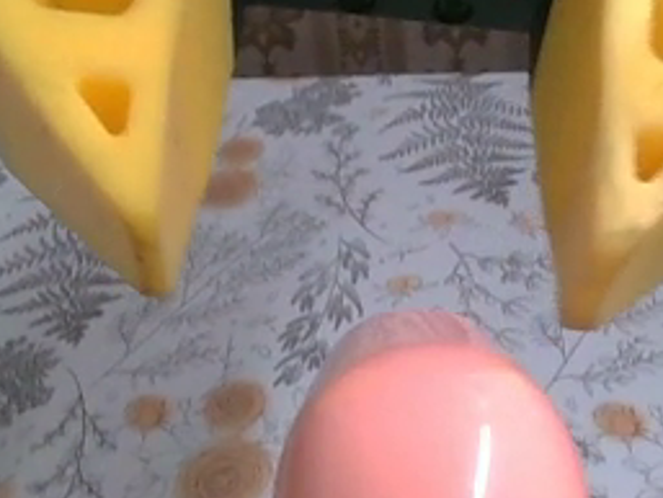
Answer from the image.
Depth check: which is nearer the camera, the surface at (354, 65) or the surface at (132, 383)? The surface at (132, 383)
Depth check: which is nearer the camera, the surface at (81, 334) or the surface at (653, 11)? The surface at (653, 11)
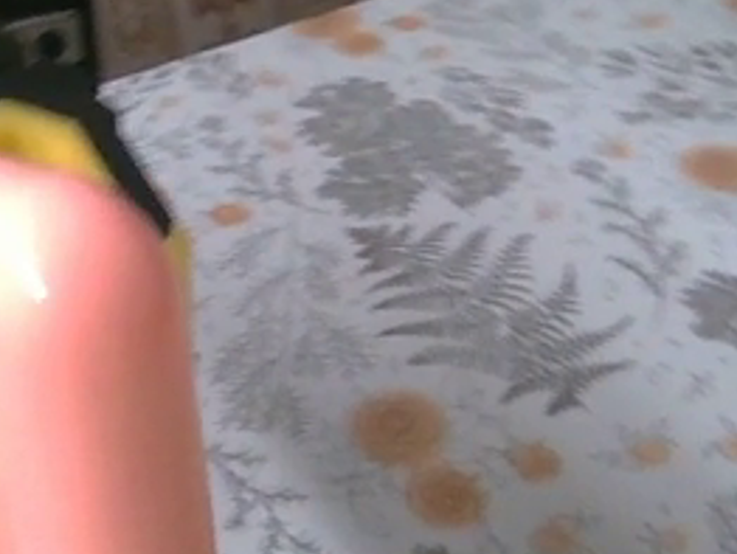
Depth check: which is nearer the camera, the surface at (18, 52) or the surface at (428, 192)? The surface at (18, 52)
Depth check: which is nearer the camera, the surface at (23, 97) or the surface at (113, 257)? The surface at (113, 257)
